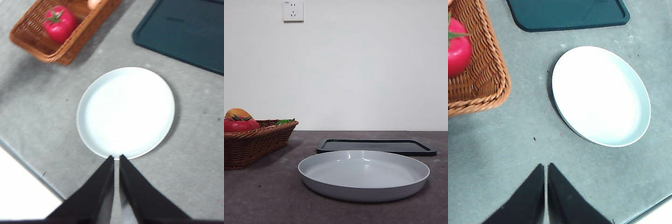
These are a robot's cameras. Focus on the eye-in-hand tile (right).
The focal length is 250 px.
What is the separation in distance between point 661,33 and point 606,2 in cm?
14.8

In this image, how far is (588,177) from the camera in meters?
0.38

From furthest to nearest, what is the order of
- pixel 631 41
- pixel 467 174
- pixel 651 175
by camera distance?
pixel 631 41
pixel 651 175
pixel 467 174

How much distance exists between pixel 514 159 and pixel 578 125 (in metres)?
0.12

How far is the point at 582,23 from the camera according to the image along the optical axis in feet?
1.62

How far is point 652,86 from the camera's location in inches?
20.13

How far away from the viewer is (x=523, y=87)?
1.282 ft

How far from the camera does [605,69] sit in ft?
1.55

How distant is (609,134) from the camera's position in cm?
41.7

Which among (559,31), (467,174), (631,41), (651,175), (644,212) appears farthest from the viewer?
(631,41)

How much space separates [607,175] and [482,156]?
18.7 cm

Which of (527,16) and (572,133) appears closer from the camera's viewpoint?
(572,133)

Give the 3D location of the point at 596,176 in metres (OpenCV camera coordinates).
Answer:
(0.054, 0.096, 0.381)

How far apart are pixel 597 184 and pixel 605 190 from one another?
1.5cm

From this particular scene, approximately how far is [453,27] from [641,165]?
344 mm

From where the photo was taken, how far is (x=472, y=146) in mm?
324

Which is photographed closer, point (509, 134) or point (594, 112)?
point (509, 134)

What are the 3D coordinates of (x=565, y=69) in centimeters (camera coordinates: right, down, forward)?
(1.0, -7.1, 42.9)

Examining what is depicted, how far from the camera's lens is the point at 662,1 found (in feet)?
2.15

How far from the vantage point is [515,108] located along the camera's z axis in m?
0.37

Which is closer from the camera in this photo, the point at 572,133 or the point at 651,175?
the point at 572,133

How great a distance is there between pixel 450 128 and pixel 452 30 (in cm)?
12.2

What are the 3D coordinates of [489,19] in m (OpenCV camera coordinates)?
(-0.096, -0.125, 0.336)
